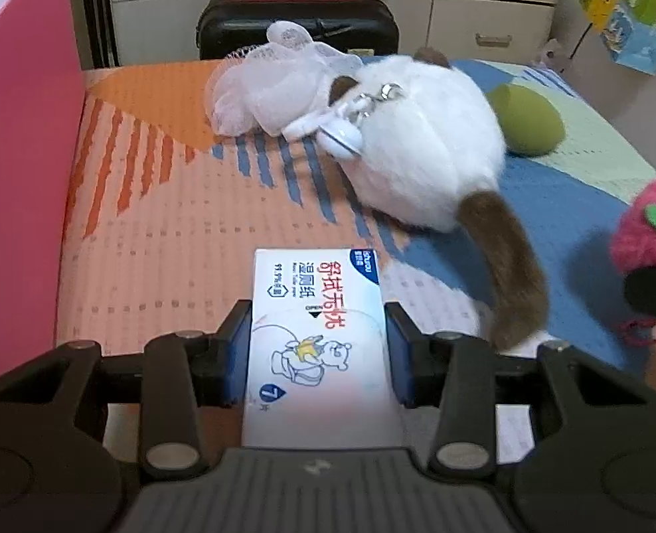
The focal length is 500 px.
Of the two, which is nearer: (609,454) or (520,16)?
(609,454)

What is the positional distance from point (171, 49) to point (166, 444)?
103.8cm

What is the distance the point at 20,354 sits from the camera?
0.13 meters

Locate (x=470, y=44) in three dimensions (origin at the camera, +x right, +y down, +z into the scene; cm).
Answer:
(34.3, -51.7, 105.6)

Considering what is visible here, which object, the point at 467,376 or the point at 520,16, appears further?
the point at 520,16

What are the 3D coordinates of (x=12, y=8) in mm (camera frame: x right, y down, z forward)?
(-113, -88, 133)

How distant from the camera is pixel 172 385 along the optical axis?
0.08m

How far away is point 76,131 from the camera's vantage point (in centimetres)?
25.0

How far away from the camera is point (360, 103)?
0.630 feet

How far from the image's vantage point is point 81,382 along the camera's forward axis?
7.7 centimetres

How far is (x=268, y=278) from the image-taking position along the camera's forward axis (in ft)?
0.50

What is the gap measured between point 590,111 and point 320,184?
241 millimetres

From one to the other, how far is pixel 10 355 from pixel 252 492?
10.4 cm

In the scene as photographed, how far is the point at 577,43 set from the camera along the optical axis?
966mm

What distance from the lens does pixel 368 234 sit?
0.22 metres

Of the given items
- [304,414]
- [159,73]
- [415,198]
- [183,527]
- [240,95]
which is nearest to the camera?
[183,527]

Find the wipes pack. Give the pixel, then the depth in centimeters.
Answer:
(319, 329), 14.0 centimeters

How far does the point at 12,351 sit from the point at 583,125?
0.36m
